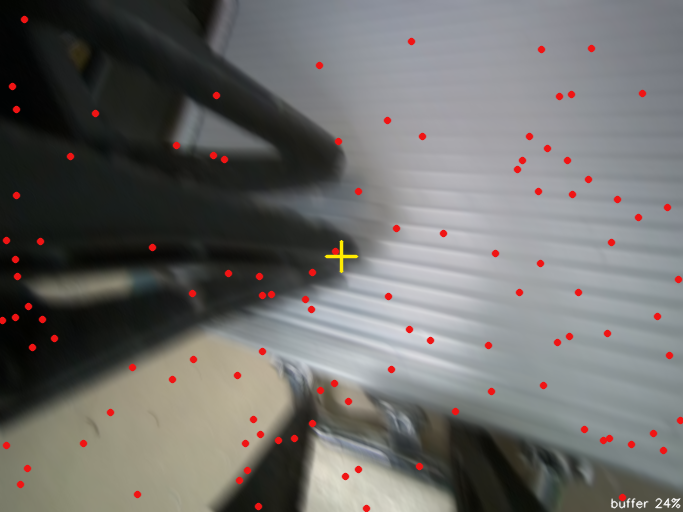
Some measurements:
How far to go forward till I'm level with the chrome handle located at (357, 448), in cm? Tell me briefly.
1.9cm or so.
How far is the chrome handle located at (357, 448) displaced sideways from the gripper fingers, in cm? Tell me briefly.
Approximately 1.2cm to the left.
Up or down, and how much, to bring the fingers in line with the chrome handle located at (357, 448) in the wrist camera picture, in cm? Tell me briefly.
About 4.6cm down.
